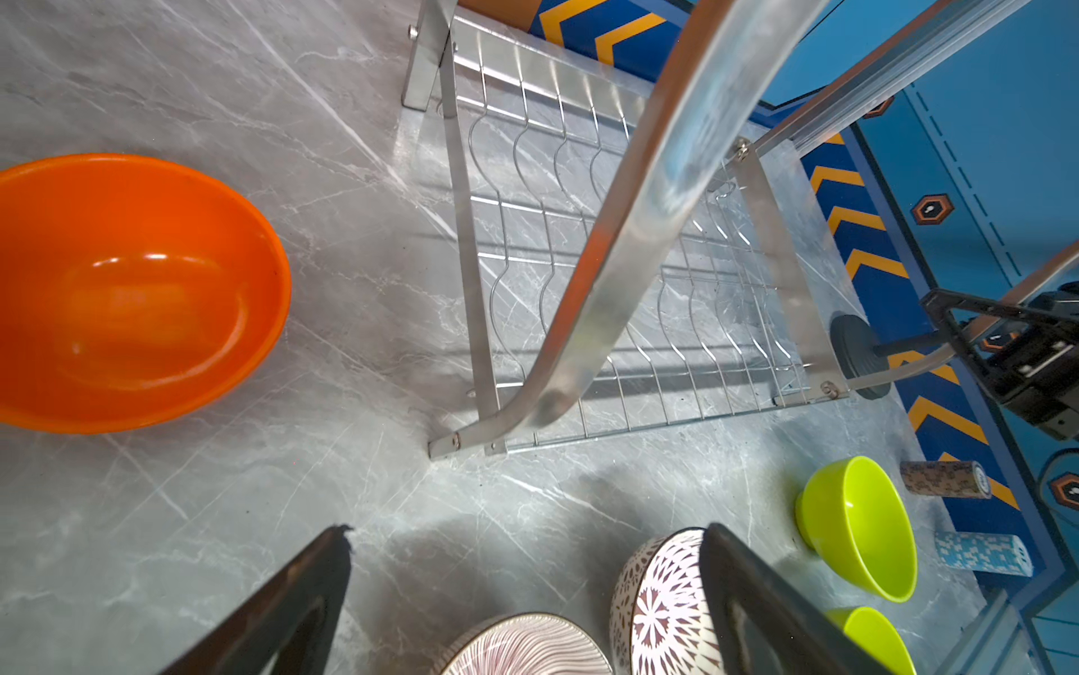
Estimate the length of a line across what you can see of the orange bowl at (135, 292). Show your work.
Actual span: about 10.8 cm
Edges: (146, 157), (146, 426)
Span in the image = 426 - 157 = 269 px
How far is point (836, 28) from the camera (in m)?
0.540
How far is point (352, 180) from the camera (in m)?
0.269
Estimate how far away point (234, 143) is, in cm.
24.0
